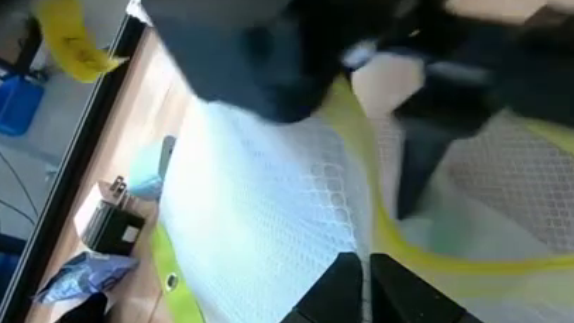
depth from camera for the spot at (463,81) About 13.8 centimetres from the camera.
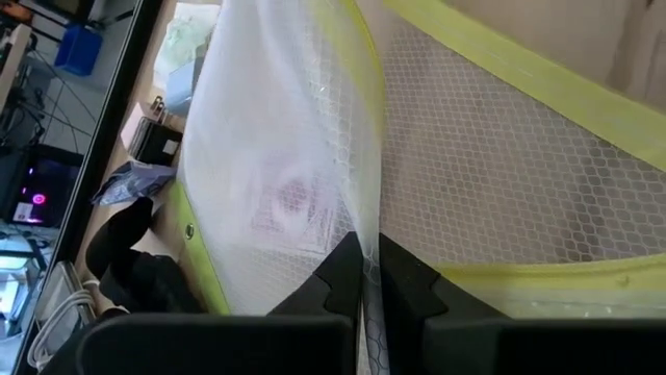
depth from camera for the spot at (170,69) About 38.1 centimetres from the camera.
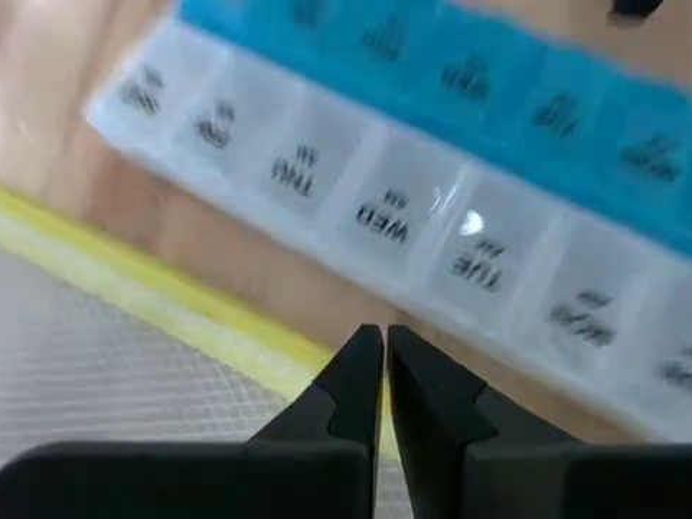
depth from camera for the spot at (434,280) About 11.8 centimetres from the camera.
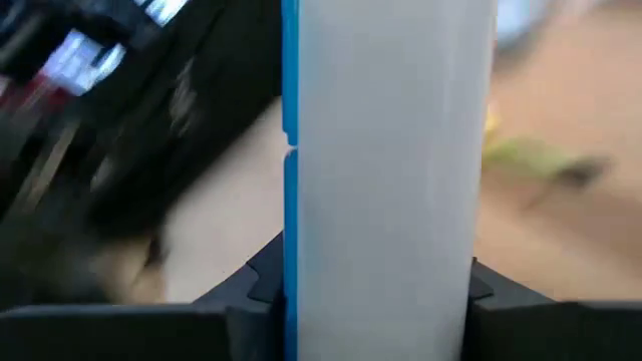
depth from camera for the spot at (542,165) About 22.4 centimetres from the camera.
